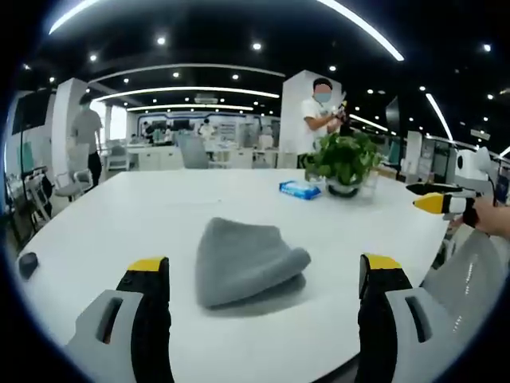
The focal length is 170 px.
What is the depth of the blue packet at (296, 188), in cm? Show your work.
Physical size ≈ 17.2 cm
Opposite edges: (281, 183), (318, 195)
Apparent size = √((318 − 281)² + (195 − 183)²) = 39 px
Depth = focal length × physical size / apparent size = 170 × 17.2 / 39 = 75.0 cm
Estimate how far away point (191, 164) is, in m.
1.621
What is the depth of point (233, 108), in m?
5.299
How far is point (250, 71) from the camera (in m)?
3.691
